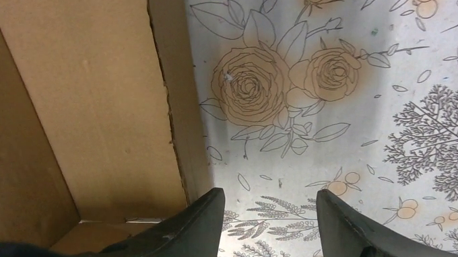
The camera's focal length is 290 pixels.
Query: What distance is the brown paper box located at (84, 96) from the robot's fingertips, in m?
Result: 0.110 m
